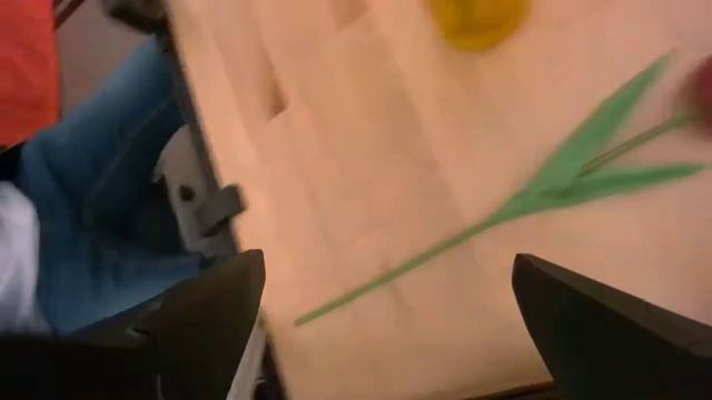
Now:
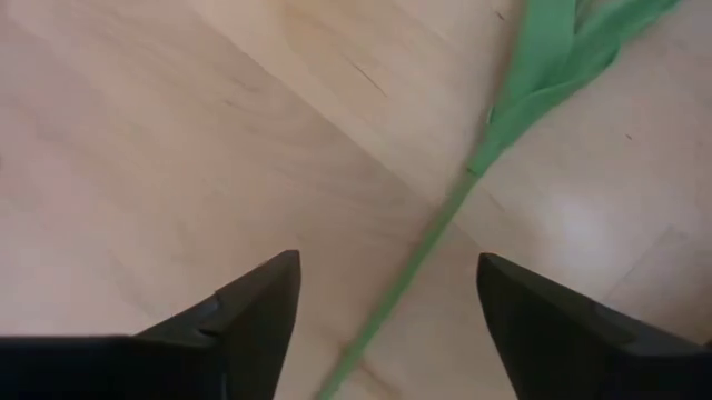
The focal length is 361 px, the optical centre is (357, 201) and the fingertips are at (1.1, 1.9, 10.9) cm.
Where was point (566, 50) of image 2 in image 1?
[563, 185]
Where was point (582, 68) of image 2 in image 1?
[570, 197]
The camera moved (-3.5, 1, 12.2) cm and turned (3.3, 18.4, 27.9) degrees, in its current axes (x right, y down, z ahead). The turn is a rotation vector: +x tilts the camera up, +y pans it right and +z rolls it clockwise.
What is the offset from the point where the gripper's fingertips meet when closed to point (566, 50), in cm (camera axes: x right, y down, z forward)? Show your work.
Same point in image 1: (563, 185)
Lens distortion: small
With the camera's turn undone = (563, 185) rotated by (-3.3, -18.4, -27.9) degrees = (410, 148)
Disparity in x = 410 − 566 = -156 px
Pixels from centre = 410 − 357 = 53 px
Depth = (focal length × move right − pixels from centre × move ahead) / disparity = (361 × (-3.5) − 53 × 12.2) / (-156) = (-1263.5 − 646.6) / (-156) = -1910.1 / (-156) = 12.2 cm
Right of the camera ≈ 7.2 cm
Down from the camera ≈ -5.2 cm
From the fingertips = (right, down, depth) − fingertips = (7.2, -5.2, 12.2) − (1.1, 1.9, 10.9) = (6.1, -7.1, 1.3) cm
Between the fingers? no
